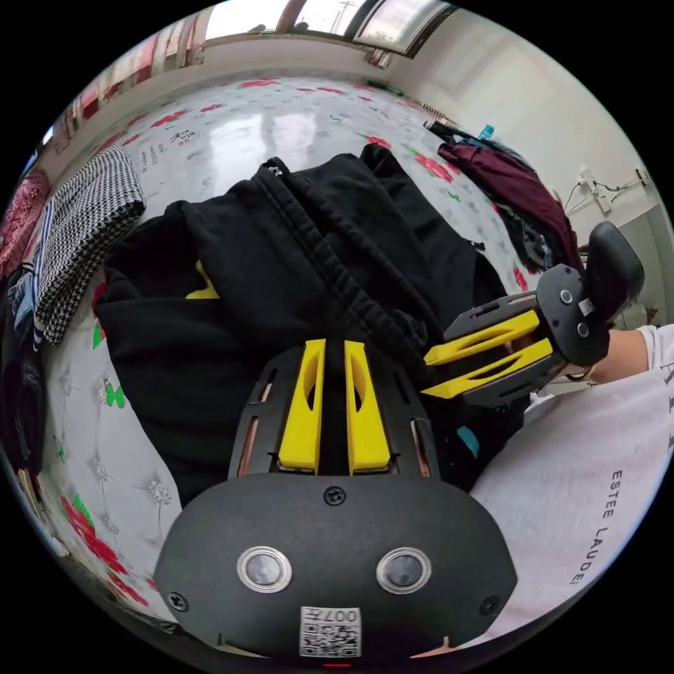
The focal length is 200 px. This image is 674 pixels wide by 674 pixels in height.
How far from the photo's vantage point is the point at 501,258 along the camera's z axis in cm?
37.1

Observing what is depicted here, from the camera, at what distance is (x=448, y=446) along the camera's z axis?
0.212 meters

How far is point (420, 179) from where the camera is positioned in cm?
34.5

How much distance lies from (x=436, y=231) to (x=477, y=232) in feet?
0.723

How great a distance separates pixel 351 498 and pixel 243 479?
33 millimetres

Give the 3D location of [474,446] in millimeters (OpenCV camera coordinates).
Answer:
(195, 150, 221)

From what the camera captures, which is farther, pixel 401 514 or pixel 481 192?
pixel 481 192

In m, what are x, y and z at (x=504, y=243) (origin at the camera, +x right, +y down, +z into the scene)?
(0.473, -0.282, 0.404)

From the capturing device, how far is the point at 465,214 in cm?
36.3

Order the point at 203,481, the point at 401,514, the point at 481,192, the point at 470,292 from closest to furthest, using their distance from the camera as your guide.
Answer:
the point at 401,514 → the point at 203,481 → the point at 470,292 → the point at 481,192

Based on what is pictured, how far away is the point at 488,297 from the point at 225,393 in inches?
15.68

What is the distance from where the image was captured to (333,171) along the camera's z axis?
0.215 metres

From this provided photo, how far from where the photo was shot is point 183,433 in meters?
0.128

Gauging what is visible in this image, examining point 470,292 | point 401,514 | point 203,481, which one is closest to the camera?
point 401,514

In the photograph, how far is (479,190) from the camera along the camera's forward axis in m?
0.461

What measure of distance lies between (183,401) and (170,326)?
6.6cm

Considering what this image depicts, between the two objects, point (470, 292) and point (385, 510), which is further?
point (470, 292)

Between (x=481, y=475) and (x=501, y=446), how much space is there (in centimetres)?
5.7

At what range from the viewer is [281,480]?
4.8 cm

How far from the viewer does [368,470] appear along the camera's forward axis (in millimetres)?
61

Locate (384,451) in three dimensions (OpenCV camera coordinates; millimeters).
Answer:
(16, 40, 64)

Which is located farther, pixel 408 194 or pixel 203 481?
pixel 408 194

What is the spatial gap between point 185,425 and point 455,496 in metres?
0.190
